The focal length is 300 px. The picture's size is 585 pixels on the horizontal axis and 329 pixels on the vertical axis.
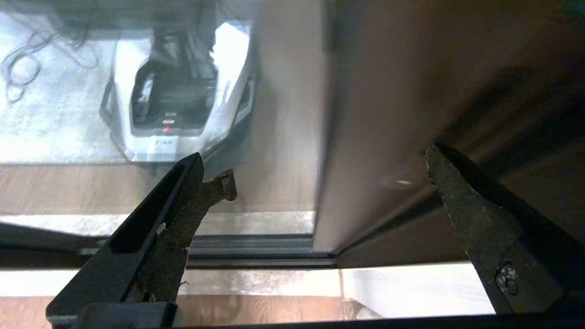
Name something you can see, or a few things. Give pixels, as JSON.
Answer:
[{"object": "floor track", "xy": [256, 252]}]

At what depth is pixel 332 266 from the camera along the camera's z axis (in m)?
1.068
